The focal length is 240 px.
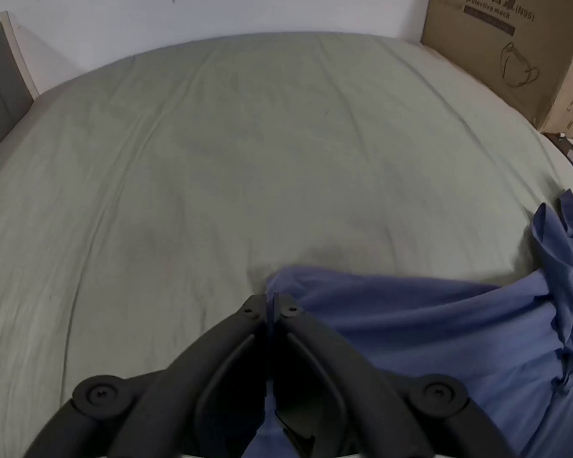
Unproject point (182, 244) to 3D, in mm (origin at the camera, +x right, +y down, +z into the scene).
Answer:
(-88, 15, 194)

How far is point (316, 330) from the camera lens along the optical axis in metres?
0.08

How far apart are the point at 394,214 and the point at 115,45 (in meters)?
0.89

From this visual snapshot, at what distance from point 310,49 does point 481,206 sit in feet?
1.65

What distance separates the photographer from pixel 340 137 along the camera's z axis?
10.82 inches

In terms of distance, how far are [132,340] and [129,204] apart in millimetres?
137

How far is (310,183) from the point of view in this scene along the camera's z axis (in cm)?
23.3

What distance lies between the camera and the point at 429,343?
0.524 feet

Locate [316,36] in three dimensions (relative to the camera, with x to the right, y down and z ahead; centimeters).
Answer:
(9.7, -54.5, 54.2)

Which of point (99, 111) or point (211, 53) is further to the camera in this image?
point (211, 53)

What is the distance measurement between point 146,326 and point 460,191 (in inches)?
13.36

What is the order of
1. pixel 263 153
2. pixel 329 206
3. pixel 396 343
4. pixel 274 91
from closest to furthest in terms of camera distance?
pixel 396 343 → pixel 329 206 → pixel 263 153 → pixel 274 91

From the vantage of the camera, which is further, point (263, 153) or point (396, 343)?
point (263, 153)

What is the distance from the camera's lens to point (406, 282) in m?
0.18

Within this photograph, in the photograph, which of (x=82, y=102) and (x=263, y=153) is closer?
(x=263, y=153)

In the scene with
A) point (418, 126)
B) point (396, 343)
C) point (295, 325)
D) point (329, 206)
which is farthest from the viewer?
point (418, 126)

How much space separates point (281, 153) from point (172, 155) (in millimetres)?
129

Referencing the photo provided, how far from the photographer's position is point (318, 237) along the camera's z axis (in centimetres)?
20.2

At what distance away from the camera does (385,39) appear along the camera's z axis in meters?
0.60

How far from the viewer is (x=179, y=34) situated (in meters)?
0.53

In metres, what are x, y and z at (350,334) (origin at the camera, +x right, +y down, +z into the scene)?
(0.047, 0.077, 0.163)

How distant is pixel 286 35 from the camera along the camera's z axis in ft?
1.76

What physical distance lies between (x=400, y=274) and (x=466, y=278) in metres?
0.07
